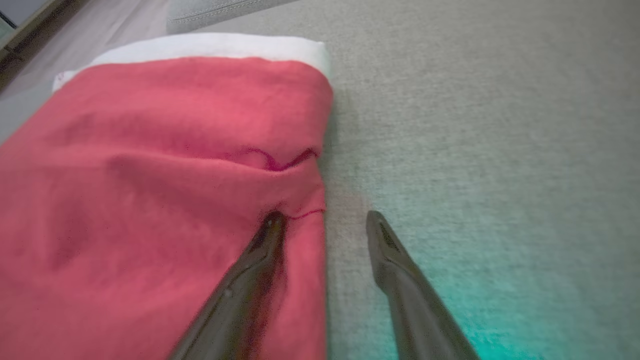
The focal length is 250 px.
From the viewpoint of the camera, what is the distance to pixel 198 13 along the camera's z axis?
1.251ft
